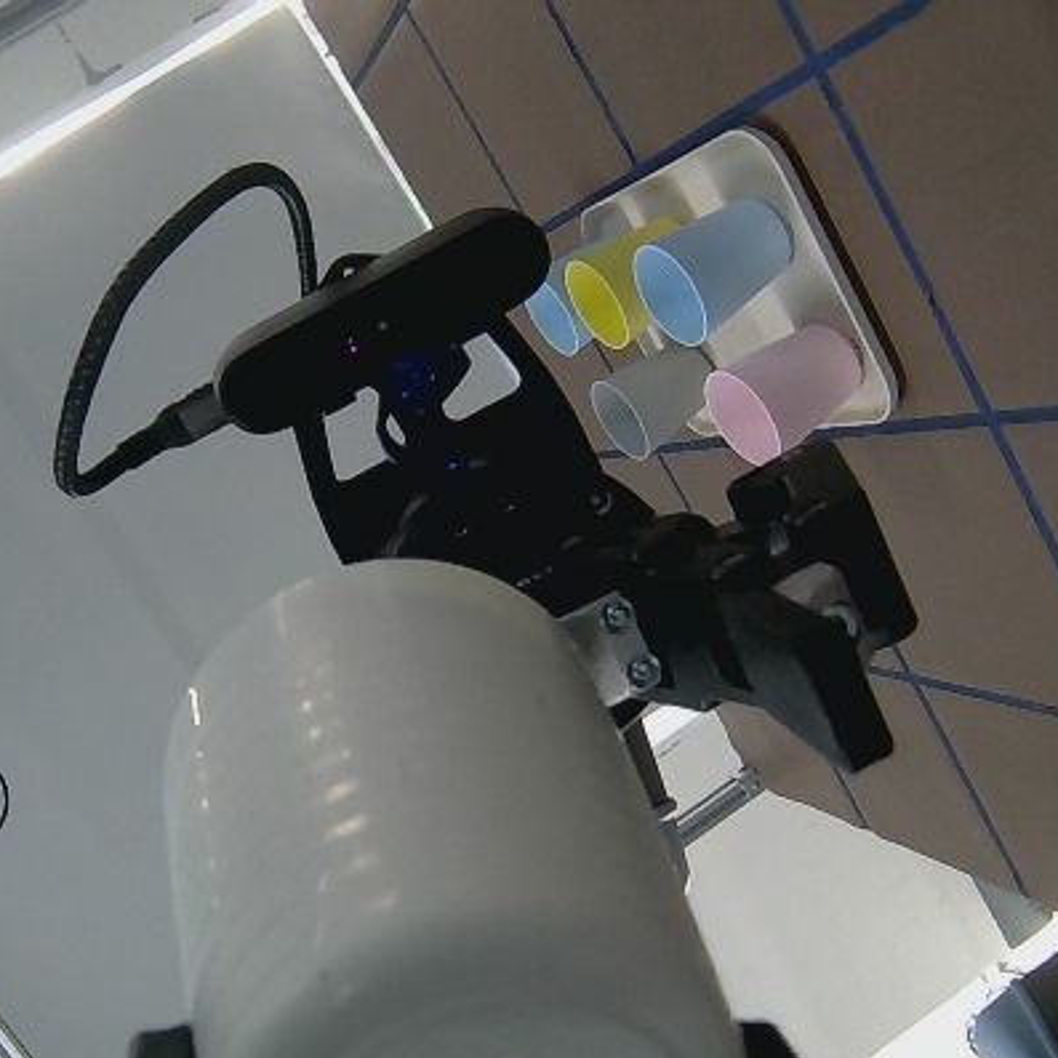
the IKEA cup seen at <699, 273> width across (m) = 0.06
